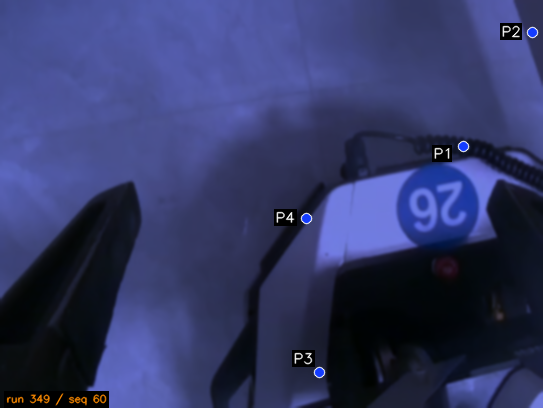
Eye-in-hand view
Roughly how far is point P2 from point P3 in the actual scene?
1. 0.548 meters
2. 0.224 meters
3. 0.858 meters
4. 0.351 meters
1.
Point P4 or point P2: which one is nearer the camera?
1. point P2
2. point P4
2.
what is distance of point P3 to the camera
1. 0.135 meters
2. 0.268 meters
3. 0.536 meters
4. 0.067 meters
3.
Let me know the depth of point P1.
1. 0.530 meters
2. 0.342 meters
1.
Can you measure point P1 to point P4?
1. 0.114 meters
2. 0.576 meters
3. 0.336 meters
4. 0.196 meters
4.
